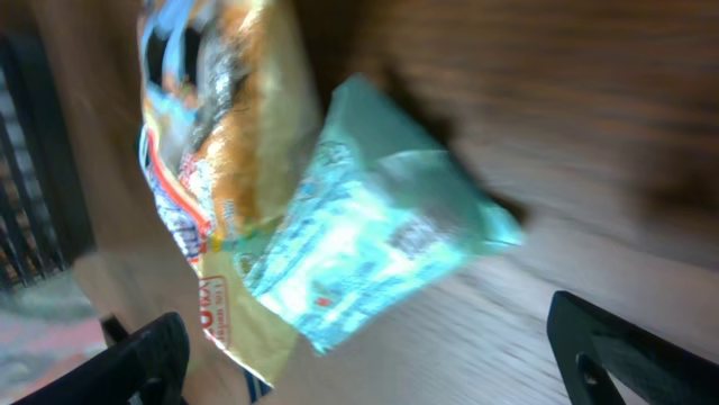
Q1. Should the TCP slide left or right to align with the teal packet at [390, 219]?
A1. Right

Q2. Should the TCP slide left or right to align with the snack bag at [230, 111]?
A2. Left

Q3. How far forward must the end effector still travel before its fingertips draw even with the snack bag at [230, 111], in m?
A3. 0.043 m

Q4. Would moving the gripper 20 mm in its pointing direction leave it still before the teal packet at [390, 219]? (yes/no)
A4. Yes

